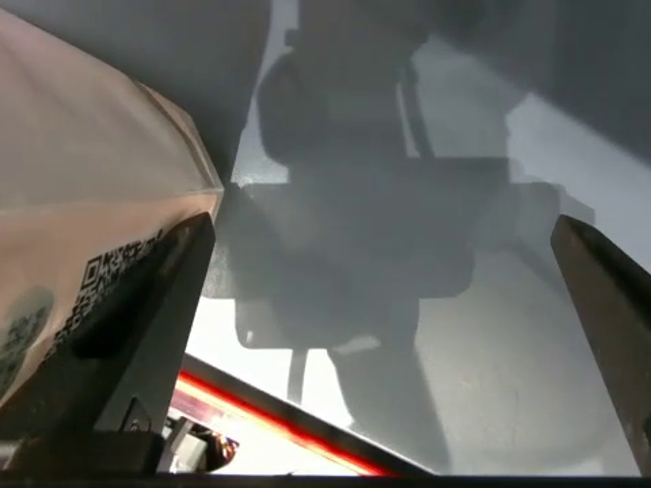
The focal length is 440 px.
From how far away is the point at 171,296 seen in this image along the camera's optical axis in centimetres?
9.6

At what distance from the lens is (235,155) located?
0.488ft

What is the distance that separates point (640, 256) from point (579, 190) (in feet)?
0.111

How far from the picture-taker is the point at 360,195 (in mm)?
149

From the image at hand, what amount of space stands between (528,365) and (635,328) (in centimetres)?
8.0

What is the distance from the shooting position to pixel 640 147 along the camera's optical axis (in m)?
0.145

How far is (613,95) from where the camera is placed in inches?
5.63

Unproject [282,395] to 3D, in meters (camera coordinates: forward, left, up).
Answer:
(0.162, 0.015, -0.055)

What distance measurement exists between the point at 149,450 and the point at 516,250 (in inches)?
5.11

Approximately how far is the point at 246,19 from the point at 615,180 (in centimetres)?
13.4

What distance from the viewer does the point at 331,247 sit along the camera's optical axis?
15.2cm

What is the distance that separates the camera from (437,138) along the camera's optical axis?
14.6cm

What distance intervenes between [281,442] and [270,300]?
0.174ft

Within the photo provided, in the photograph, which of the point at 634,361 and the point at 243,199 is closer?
the point at 634,361

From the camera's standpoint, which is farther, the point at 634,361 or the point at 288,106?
the point at 288,106

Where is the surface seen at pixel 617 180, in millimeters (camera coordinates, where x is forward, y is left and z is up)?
(147, -101, 22)

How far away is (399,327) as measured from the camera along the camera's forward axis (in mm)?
156

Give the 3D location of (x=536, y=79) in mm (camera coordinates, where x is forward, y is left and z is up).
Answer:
(143, -70, 55)

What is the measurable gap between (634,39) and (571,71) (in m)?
0.023

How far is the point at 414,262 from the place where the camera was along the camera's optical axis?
15.2 cm
